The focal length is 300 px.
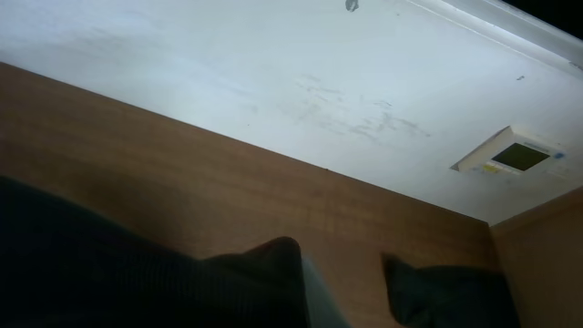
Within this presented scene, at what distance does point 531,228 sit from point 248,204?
2.070 feet

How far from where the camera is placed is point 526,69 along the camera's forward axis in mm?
418

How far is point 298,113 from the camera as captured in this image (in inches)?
21.42

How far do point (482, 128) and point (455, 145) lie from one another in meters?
0.053

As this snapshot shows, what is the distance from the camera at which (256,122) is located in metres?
0.575

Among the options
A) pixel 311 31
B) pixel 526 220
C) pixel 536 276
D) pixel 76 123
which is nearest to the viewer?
pixel 311 31

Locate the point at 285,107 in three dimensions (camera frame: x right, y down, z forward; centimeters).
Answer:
(-0.6, -10.1, 53.6)

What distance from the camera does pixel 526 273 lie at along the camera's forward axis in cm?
63.1

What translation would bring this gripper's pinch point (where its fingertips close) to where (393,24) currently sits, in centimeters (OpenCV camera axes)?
(14.0, -22.2, 30.0)

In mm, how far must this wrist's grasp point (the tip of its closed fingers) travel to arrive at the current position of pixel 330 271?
463

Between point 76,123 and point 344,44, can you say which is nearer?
point 344,44

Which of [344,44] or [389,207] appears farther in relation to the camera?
[389,207]

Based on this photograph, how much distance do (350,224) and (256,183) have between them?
8.10 inches

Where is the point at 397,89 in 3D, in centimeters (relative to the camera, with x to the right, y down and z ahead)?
(17.5, -11.8, 47.5)

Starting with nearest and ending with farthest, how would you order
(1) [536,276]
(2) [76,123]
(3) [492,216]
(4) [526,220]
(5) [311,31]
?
(5) [311,31], (2) [76,123], (1) [536,276], (4) [526,220], (3) [492,216]

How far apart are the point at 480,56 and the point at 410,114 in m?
0.132

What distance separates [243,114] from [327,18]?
0.776 feet

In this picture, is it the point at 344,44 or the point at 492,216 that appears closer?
the point at 344,44

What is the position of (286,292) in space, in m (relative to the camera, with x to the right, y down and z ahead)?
(-0.001, 0.030, 0.068)

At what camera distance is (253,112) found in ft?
1.827

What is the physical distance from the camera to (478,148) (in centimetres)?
54.9

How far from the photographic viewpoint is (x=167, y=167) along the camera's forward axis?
21.02 inches

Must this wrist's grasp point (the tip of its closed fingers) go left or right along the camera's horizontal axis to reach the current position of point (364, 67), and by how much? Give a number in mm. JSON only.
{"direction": "right", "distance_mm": 117}

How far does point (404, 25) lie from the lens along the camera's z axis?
0.394 metres

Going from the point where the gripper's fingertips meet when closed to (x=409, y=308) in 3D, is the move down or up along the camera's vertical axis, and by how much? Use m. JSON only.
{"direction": "down", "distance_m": 0.221}

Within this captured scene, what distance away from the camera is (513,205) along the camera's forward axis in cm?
67.2

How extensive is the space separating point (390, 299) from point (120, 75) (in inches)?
24.89
